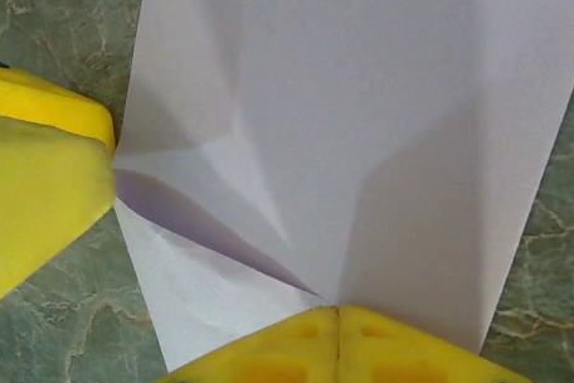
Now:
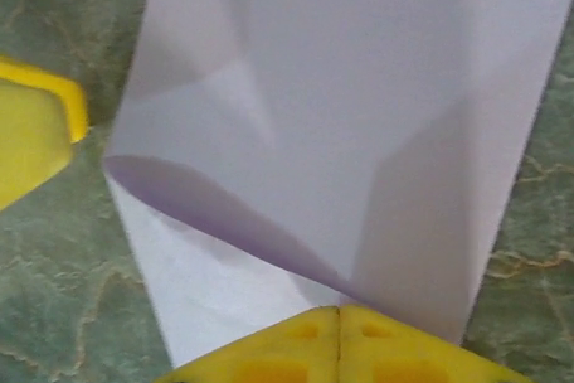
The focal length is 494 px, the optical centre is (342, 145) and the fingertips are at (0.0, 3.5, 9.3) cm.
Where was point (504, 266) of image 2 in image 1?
[521, 325]
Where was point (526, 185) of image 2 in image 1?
[546, 242]
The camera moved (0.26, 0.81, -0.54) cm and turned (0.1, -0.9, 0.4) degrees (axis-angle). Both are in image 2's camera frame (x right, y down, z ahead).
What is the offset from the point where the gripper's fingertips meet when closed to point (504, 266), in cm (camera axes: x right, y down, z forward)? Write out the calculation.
Match in image 1: (521, 325)
Lens distortion: small
Without the rotation = (521, 325) rotated by (-0.1, 0.9, -0.4) degrees = (531, 326)
Disparity in y = 326 − 266 = 60 px
Pixels from centre = 326 − 145 = 181 px
Depth = (focal length × move down − pixels from centre × move ahead) / disparity = (494 × 0.81 − 181 × (-0.54)) / 60 = (400.14 − (-97.74)) / 60 = 497.88 / 60 = 8.3 cm
Right of the camera = (x − centre x) × depth / focal length = (504 − 342) × 8.3 / 494 = 2.7 cm
Down from the camera = (y − centre y) × depth / focal length = (266 − 145) × 8.3 / 494 = 2.0 cm
From the fingertips = (right, down, depth) − fingertips = (2.7, 2.0, 8.3) − (0.0, 3.5, 9.3) = (2.7, -1.5, -1.0) cm
Would the fingertips close on that exact spot? maybe
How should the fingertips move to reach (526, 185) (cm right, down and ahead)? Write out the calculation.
Match in image 1: (546, 242)
Lens distortion: small
Without the rotation = (546, 242) rotated by (-0.1, 0.9, -0.4) degrees = (556, 242)
Disparity in y = 242 − 185 = 57 px
Pixels from centre = 242 − 145 = 97 px
Depth = (focal length × move down − pixels from centre × move ahead) / disparity = (494 × 0.81 − 97 × (-0.54)) / 57 = (400.14 − (-52.38)) / 57 = 452.52 / 57 = 7.9 cm
Right of the camera = (x − centre x) × depth / focal length = (526 − 342) × 7.9 / 494 = 2.9 cm
Down from the camera = (y − centre y) × depth / focal length = (185 − 145) × 7.9 / 494 = 0.6 cm
From the fingertips = (right, down, depth) − fingertips = (2.9, 0.6, 7.9) − (0.0, 3.5, 9.3) = (2.9, -2.9, -1.4) cm
Would the fingertips close on that exact spot? no
